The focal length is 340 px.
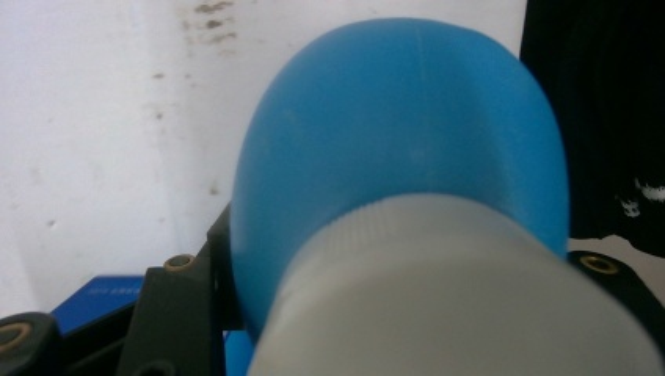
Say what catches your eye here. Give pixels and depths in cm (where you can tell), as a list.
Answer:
- blue bottle (400, 133)
- blue box (94, 295): 29.7 cm

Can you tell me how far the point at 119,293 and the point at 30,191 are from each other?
0.395ft

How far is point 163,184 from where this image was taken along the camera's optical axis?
29.7 centimetres

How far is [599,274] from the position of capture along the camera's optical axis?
83 mm

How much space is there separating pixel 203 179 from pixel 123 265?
4.80 inches

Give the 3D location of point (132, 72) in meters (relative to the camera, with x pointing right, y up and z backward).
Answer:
(-0.159, 0.092, -0.268)

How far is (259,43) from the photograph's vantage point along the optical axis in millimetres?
262

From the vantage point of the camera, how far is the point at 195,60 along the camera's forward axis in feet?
0.871

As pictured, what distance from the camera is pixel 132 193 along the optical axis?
30.0cm

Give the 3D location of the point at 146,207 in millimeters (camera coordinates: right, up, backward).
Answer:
(-167, -17, -304)

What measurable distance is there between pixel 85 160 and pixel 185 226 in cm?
10.0

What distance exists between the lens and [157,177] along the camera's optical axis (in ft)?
0.970

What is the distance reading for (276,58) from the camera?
0.266 meters

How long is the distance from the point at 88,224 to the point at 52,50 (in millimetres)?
148

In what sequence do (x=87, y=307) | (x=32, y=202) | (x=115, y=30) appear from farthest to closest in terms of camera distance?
(x=32, y=202) → (x=87, y=307) → (x=115, y=30)

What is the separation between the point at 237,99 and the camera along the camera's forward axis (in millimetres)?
275

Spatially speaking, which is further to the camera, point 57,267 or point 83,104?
point 57,267

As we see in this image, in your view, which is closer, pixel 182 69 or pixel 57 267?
pixel 182 69
